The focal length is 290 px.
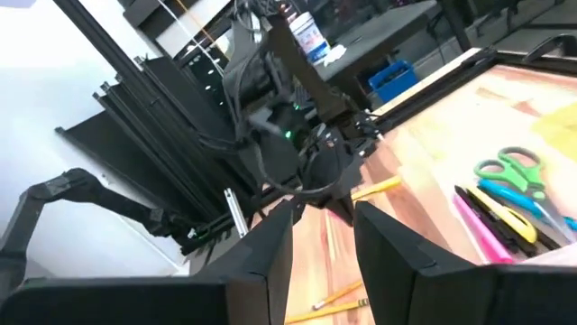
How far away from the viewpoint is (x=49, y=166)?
2464 millimetres

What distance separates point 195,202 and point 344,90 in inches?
95.44

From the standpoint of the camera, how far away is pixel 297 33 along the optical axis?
1234 millimetres

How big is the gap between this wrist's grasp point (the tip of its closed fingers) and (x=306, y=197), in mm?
275

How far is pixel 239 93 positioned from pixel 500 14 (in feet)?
12.15

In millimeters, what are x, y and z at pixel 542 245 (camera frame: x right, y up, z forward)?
(259, -87, 302)

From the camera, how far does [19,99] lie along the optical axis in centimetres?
243.9

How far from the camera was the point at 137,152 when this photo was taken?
2.85m

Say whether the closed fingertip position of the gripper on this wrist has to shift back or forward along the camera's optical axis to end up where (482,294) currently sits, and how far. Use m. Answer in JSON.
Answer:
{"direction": "back", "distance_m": 0.068}

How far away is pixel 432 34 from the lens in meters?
3.14

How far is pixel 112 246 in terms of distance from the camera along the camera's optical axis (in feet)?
8.99

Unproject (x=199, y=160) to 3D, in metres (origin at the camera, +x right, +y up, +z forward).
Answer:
(-0.252, 0.004, 0.774)

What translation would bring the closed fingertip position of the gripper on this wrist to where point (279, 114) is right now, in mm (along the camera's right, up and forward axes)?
(-29, 75, 234)

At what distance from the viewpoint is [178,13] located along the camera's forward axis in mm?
3169

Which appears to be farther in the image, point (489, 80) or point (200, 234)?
point (200, 234)

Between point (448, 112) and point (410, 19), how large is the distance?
0.51 metres

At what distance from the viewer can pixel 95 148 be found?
2691 mm

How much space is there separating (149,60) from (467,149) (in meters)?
2.74

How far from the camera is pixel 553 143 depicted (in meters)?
0.39

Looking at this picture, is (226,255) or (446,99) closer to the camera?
(226,255)

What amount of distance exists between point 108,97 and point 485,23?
3.79 meters

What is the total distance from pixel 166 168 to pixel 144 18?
69.39 inches

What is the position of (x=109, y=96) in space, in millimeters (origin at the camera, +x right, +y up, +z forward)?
(-1618, 574, 2526)

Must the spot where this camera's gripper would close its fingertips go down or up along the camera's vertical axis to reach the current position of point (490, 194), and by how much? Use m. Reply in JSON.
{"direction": "down", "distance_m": 0.025}

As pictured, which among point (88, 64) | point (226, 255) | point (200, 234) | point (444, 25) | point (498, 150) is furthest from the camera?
point (444, 25)

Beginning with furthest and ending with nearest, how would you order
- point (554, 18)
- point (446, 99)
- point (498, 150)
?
1. point (554, 18)
2. point (446, 99)
3. point (498, 150)

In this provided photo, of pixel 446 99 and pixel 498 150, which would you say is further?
pixel 446 99
